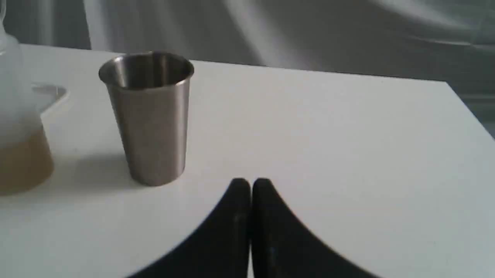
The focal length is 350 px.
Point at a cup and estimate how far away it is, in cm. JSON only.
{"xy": [149, 115], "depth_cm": 32.3}
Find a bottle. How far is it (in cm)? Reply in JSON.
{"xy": [19, 155], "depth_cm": 34.1}
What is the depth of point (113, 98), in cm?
32.0
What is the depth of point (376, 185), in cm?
41.3
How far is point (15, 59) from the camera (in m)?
0.320
